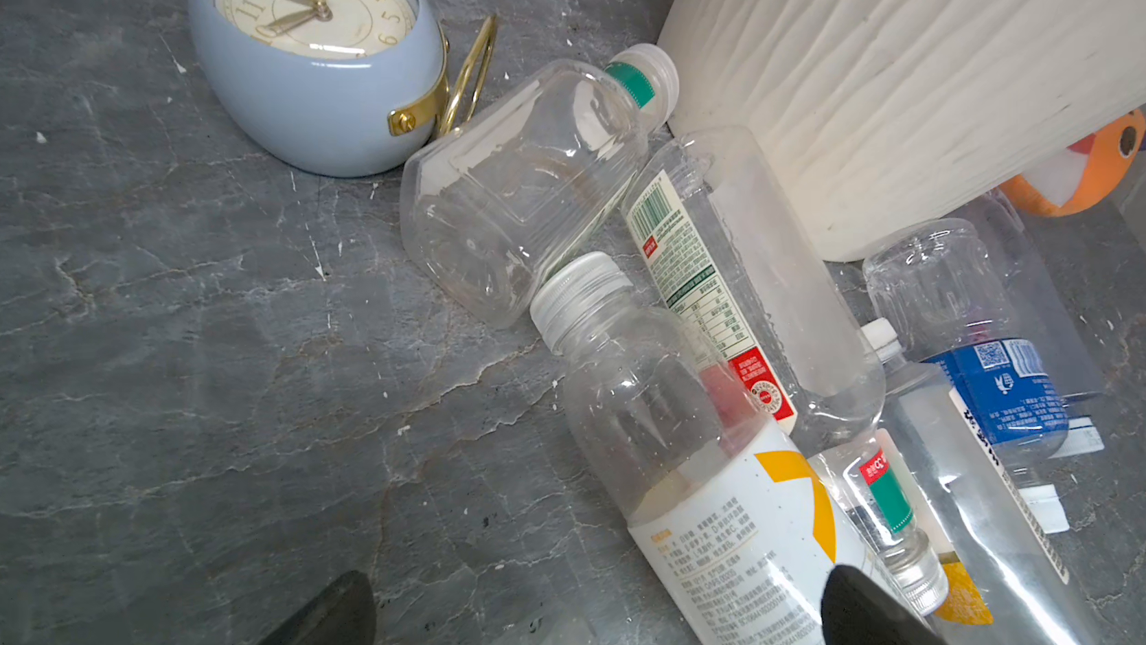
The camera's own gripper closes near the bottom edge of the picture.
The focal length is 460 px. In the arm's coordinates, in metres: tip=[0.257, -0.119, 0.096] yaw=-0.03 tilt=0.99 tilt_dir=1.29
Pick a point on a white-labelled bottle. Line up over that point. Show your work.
White-labelled bottle: at (507, 192)
Going straight down, the gripper lands at: (511, 601)
Gap right in the picture ≈ -0.024 m
Gap up in the picture ≈ 0.118 m
Picture right, in the arm's axes = (cos(yaw), sin(yaw)) = (cos(-0.03), sin(-0.03)) = (1.000, -0.030)
Picture up, in the arm's axes = (-sin(yaw), cos(yaw)) = (0.030, 1.000)
Move = gap right × picture right + gap up × picture up = -0.024 × (1.000, -0.030) + 0.118 × (0.030, 1.000) = (-0.020, 0.119) m
New position = tip + move = (0.257, -0.119) + (-0.020, 0.119) = (0.237, 0.000) m
Length of the move = √((-0.020)² + 0.119²) = 0.121 m
Lined up already (within 0.02 m)? 0.121 ≥ 0.02, so no
